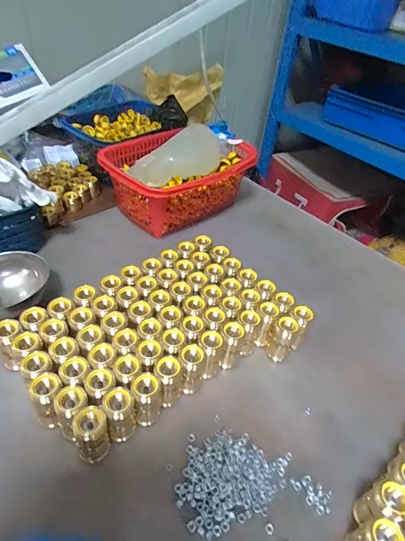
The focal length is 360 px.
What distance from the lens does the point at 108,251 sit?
64.0 centimetres

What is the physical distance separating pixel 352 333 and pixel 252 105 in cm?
125.0

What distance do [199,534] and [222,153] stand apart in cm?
61.0

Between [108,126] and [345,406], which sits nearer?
[345,406]

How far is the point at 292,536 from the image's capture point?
0.338m

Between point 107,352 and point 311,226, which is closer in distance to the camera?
point 107,352

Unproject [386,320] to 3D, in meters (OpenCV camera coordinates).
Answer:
(0.287, 0.078, 0.556)

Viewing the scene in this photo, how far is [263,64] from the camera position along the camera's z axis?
1.377 m

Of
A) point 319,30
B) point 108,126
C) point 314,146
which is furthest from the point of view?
point 314,146

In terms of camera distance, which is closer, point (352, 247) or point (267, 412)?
point (267, 412)

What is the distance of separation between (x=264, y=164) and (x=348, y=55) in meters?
0.492

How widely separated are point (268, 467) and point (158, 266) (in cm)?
29.3

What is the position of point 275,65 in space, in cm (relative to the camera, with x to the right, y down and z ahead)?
(27.4, -76.8, 134.0)

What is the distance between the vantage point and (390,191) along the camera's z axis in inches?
60.09

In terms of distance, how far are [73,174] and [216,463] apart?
616mm

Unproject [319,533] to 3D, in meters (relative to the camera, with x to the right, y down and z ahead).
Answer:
(0.112, 0.251, 0.341)

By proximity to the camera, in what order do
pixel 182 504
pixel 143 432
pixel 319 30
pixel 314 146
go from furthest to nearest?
pixel 314 146 > pixel 319 30 > pixel 143 432 > pixel 182 504

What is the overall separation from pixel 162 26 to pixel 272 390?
557 mm

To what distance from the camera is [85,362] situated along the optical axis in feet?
1.289

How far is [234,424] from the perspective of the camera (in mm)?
409

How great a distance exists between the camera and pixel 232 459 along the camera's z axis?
0.380 metres

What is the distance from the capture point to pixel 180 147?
64.1 cm

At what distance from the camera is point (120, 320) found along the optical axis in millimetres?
442
